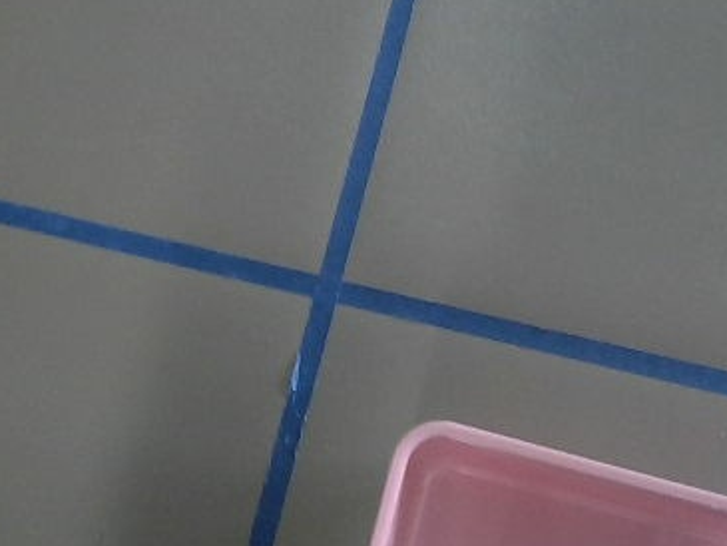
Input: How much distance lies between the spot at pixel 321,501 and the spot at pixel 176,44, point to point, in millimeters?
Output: 211 mm
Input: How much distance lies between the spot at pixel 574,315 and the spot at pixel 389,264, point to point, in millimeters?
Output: 81 mm
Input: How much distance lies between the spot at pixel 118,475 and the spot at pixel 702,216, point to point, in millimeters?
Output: 268 mm
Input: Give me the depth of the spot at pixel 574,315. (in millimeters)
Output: 382 mm
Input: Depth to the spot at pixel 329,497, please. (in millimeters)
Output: 373 mm
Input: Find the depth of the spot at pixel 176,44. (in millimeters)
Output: 419 mm
